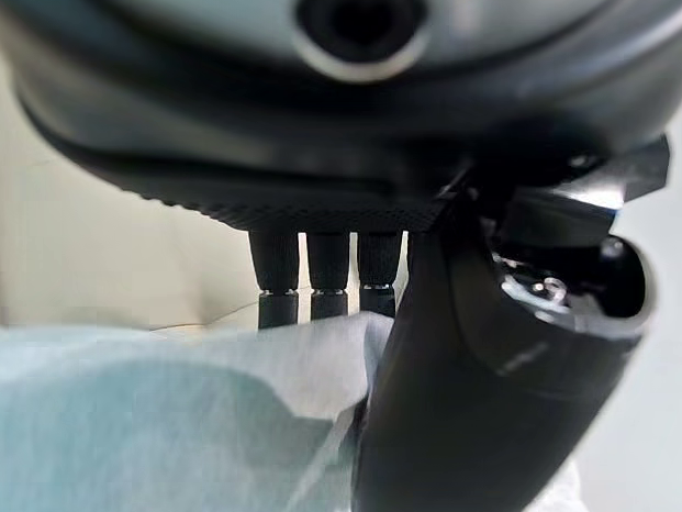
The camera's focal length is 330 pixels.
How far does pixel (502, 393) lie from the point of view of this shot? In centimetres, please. 6.6 cm
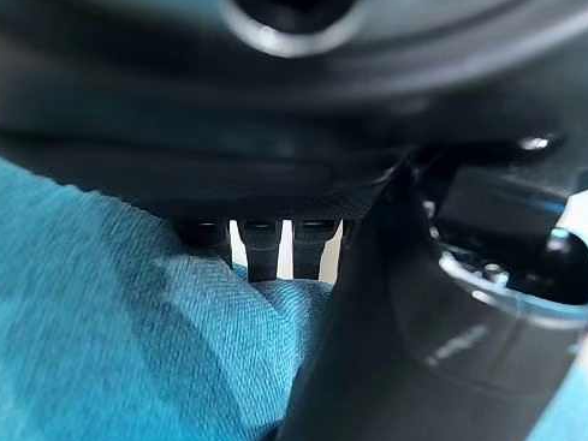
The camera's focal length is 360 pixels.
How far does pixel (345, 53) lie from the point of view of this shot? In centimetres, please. 5.0 cm
